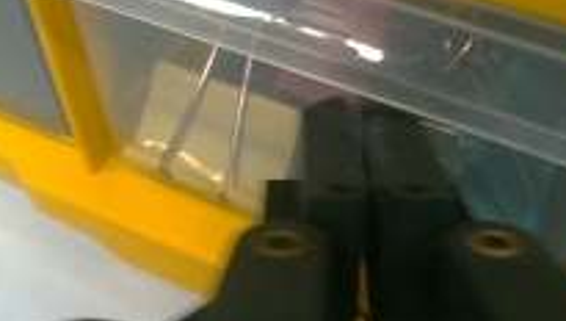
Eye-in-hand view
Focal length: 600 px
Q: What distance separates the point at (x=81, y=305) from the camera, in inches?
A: About 6.5 in from the camera.
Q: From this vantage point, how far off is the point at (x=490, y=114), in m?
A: Somewhere near 0.075 m.
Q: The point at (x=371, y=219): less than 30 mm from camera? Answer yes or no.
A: no
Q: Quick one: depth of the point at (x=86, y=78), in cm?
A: Approximately 13.6 cm.
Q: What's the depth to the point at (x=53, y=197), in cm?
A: Estimated at 15.6 cm.
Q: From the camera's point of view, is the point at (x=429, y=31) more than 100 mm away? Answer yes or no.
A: no
